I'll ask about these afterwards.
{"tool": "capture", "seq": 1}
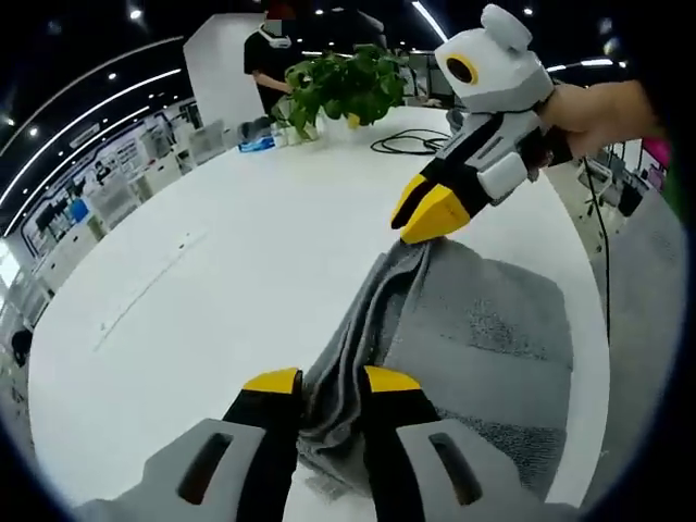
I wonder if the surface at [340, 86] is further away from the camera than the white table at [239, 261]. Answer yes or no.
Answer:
Yes.
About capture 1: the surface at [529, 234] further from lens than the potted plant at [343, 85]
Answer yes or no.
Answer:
No.
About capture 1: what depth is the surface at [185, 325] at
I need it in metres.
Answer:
0.200 m.
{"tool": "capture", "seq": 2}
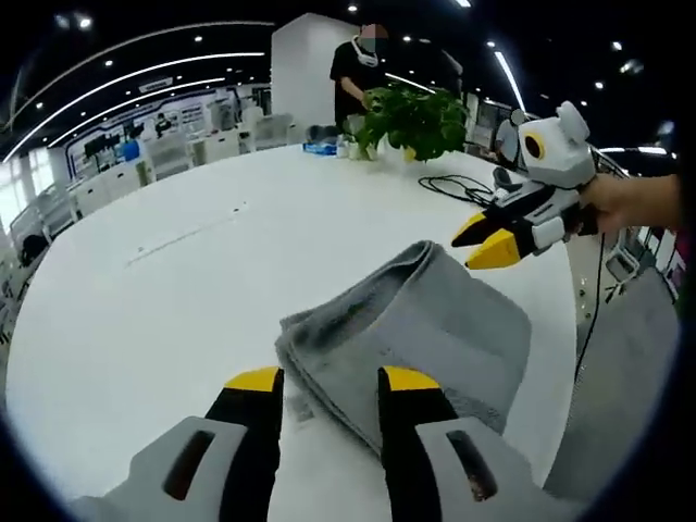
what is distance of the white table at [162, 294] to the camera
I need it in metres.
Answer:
0.224 m.
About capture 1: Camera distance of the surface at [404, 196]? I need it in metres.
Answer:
0.175 m.
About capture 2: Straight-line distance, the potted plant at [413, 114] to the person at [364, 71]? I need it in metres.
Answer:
1.140 m.
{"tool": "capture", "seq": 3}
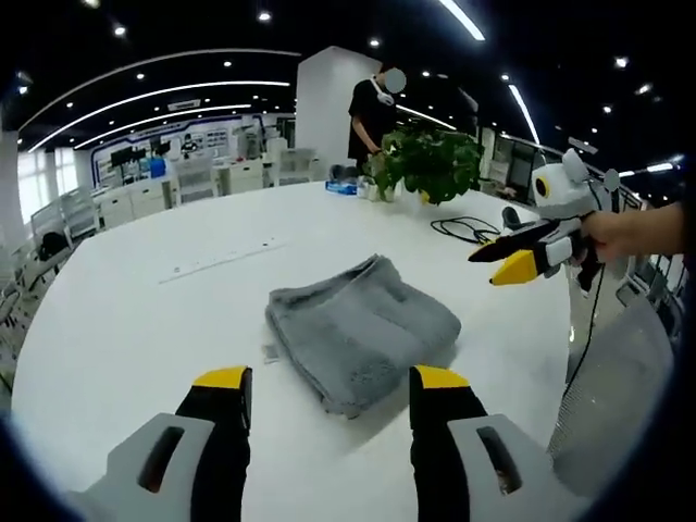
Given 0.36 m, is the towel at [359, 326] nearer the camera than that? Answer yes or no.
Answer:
Yes.
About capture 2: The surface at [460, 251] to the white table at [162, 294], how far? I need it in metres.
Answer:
0.427 m.
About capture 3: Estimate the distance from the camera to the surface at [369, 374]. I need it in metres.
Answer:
0.178 m.
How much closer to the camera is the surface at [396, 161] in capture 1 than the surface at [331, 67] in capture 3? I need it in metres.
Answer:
2.024 m.
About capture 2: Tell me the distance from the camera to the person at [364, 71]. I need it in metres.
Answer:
1.179 m.
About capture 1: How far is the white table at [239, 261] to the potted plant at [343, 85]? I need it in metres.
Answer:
0.490 m.
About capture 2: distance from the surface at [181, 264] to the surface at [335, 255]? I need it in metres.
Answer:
0.221 m.
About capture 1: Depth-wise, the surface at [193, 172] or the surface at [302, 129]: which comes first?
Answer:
The surface at [302, 129].
